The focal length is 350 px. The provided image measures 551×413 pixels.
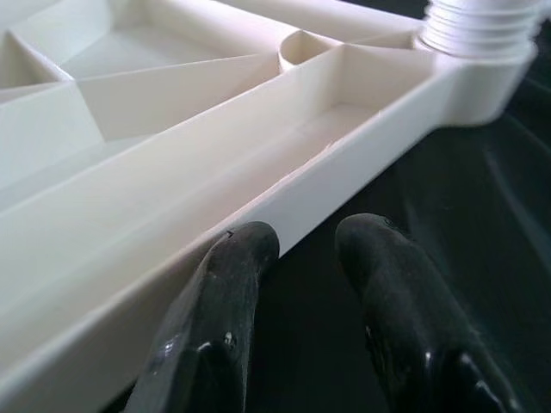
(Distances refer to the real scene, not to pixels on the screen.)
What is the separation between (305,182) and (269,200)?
15 mm

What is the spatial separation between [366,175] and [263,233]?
8.0cm

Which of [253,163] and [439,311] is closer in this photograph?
[439,311]

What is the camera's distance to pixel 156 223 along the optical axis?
0.147m

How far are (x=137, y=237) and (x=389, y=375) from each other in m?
0.112

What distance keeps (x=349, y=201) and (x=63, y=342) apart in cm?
11.6

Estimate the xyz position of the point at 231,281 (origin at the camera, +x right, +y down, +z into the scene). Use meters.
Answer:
(-0.008, 0.016, 0.067)

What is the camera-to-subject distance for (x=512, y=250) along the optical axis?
5.29 inches

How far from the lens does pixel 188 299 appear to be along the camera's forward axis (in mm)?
64

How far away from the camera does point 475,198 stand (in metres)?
0.156

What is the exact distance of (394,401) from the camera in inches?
2.42

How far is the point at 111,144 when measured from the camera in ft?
0.600

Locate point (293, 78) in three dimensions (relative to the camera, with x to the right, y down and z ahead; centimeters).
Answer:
(0.9, -6.2, 17.7)

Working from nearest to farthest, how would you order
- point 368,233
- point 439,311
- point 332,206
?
point 439,311, point 368,233, point 332,206

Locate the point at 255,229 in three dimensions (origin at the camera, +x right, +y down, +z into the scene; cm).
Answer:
(-0.5, 0.8, 9.3)

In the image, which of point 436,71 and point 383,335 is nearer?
point 383,335

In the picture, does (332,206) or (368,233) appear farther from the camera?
(332,206)

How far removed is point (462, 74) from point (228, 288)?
16.7 cm

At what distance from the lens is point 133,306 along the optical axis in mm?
82

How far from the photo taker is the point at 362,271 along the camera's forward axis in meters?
0.076

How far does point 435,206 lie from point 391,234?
87 millimetres

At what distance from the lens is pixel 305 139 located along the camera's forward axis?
188 mm

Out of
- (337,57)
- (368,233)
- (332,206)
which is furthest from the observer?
(337,57)
